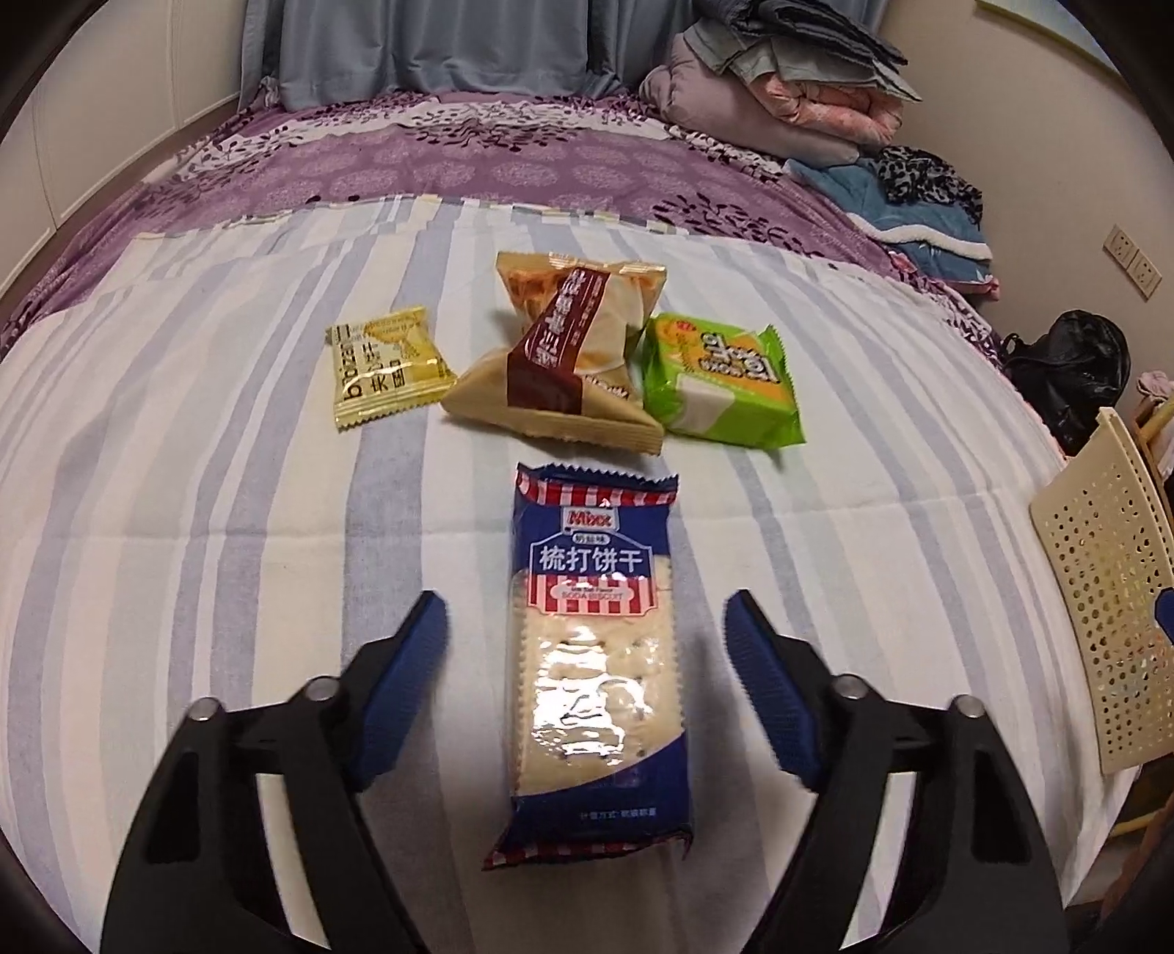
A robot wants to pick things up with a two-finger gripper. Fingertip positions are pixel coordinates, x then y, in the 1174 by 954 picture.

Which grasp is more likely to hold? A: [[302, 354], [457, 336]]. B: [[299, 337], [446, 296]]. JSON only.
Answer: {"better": "A", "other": "misses"}

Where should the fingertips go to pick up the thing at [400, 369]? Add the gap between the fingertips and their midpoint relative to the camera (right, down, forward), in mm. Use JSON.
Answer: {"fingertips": [[307, 370], [459, 338]], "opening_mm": 72, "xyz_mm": [-90, -58, 184]}

